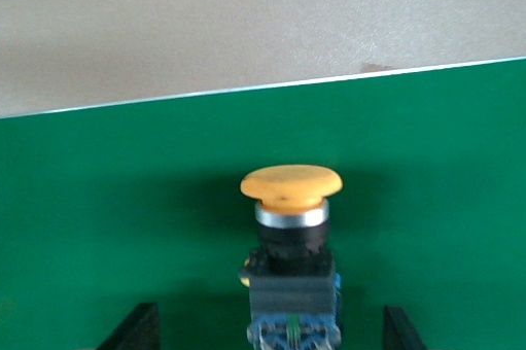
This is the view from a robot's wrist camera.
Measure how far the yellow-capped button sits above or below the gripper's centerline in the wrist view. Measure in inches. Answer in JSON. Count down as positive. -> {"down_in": -2.2}
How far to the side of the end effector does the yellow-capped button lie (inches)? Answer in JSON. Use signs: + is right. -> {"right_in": 0.3}
